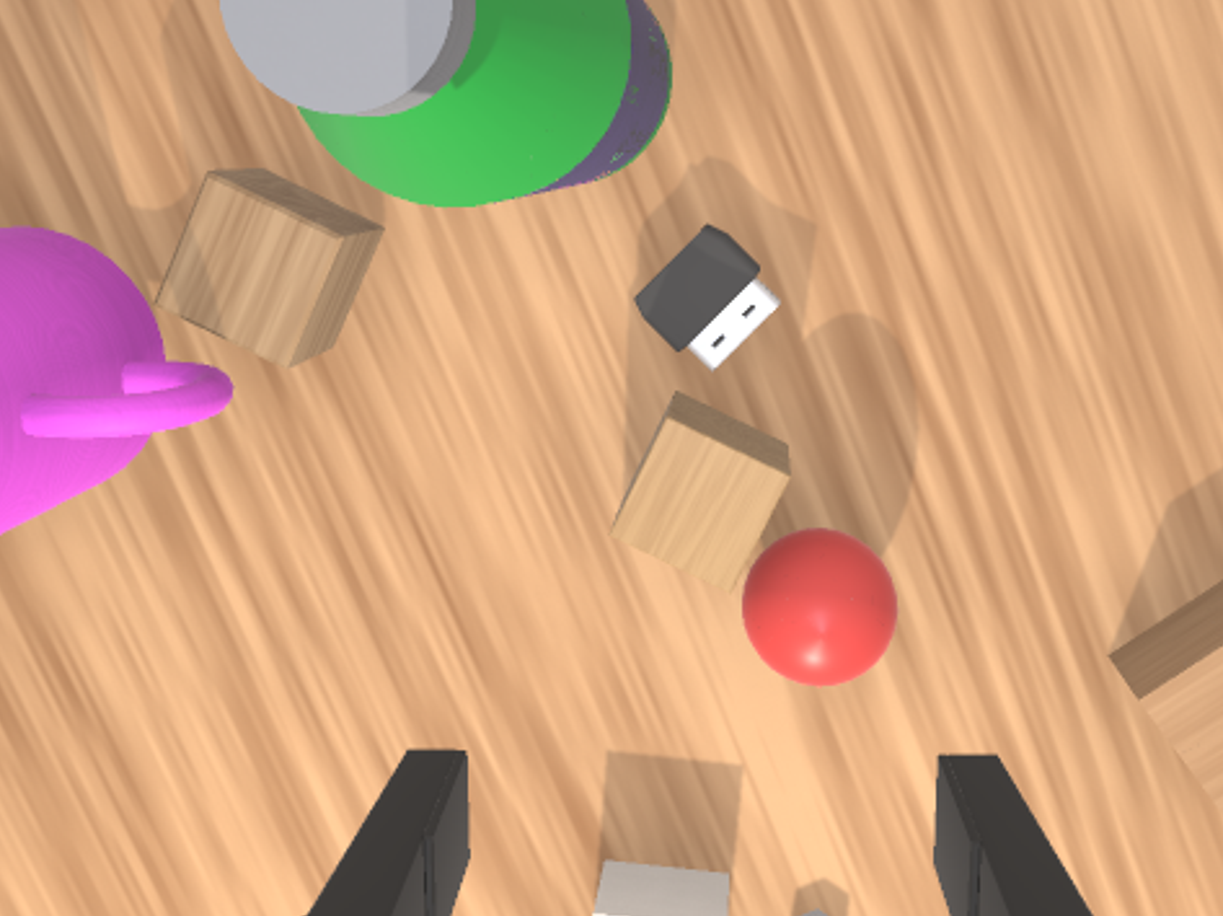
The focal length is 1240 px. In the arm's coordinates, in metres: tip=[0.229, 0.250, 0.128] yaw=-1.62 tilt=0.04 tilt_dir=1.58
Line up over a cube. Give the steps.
Cube: pixel (704, 492)
Going straight down, the gripper lands at: (728, 485)
Error right in the picture: about -0.007 m
Error up in the picture: about -0.002 m
Picture right, in the arm's axes = (cos(yaw), sin(yaw)) = (cos(-1.62), sin(-1.62)) = (-0.049, -0.999)
Picture up, in the arm's axes = (-sin(yaw), cos(yaw)) = (0.999, -0.049)
Move = error right * picture right + error up * picture up = -0.007 * (-0.049, -0.999) + (-0.002) * (0.999, -0.049) = (-0.002, 0.007) m
Target = tip + move = (0.229, 0.250) + (-0.002, 0.007) = (0.227, 0.257) m
Distance to move = sqrt((-0.002)^2 + 0.007^2) = 0.007 m
Lined up already (within 0.02 m)? 0.007 < 0.02, so yes
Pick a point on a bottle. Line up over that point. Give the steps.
Bottle: pixel (402, 21)
Going straight down, the gripper lands at: (728, 485)
Error right in the picture: about -0.038 m
Error up in the picture: about 0.102 m
Picture right, in the arm's axes = (cos(yaw), sin(yaw)) = (cos(-1.62), sin(-1.62)) = (-0.049, -0.999)
Picture up, in the arm's axes = (-sin(yaw), cos(yaw)) = (0.999, -0.049)
Move = error right * picture right + error up * picture up = -0.038 * (-0.049, -0.999) + 0.102 * (0.999, -0.049) = (0.104, 0.033) m
Target = tip + move = (0.229, 0.250) + (0.104, 0.033) = (0.333, 0.283) m
Distance to move = sqrt(0.104^2 + 0.033^2) = 0.109 m
Lined up already (within 0.02 m)? 0.109 >= 0.02, so no
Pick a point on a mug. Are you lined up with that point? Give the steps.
Mug: pixel (16, 360)
Going straight down, the gripper lands at: (728, 485)
Error right in the picture: about -0.168 m
Error up in the picture: about 0.037 m
Picture right, in the arm's axes = (cos(yaw), sin(yaw)) = (cos(-1.62), sin(-1.62)) = (-0.049, -0.999)
Picture up, in the arm's axes = (-sin(yaw), cos(yaw)) = (0.999, -0.049)
Move = error right * picture right + error up * picture up = -0.168 * (-0.049, -0.999) + 0.037 * (0.999, -0.049) = (0.045, 0.166) m
Target = tip + move = (0.229, 0.250) + (0.045, 0.166) = (0.274, 0.416) m
Distance to move = sqrt(0.045^2 + 0.166^2) = 0.172 m
Lined up (within 0.02 m)? 0.172 >= 0.02, so no
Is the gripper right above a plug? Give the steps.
Plug: pixel (707, 298)
Going straight down, the gripper lands at: (728, 485)
Error right in the picture: about -0.007 m
Error up in the picture: about 0.046 m
Picture right, in the arm's axes = (cos(yaw), sin(yaw)) = (cos(-1.62), sin(-1.62)) = (-0.049, -0.999)
Picture up, in the arm's axes = (-sin(yaw), cos(yaw)) = (0.999, -0.049)
Move = error right * picture right + error up * picture up = -0.007 * (-0.049, -0.999) + 0.046 * (0.999, -0.049) = (0.046, 0.005) m
Target = tip + move = (0.229, 0.250) + (0.046, 0.005) = (0.275, 0.255) m
Distance to move = sqrt(0.046^2 + 0.005^2) = 0.046 m
Lined up (within 0.02 m)? 0.046 >= 0.02, so no
